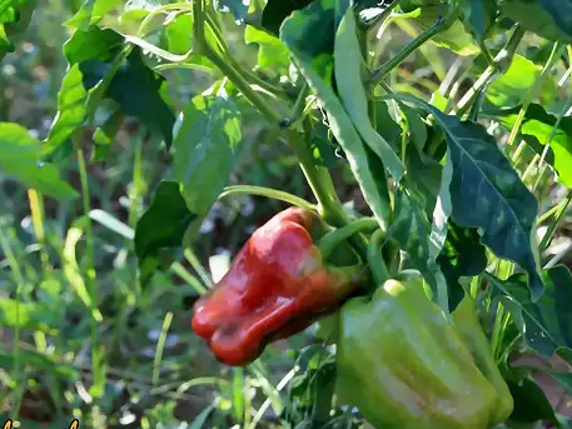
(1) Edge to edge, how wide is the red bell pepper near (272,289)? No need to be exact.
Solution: Around 53 millimeters across.
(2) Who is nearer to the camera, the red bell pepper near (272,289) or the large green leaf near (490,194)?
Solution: The large green leaf.
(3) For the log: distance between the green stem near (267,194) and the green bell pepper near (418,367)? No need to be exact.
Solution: That's roughly 131 millimeters.
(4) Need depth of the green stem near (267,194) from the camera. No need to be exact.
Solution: 782 millimeters.
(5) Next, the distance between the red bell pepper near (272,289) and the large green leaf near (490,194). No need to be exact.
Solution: 164 millimeters or so.
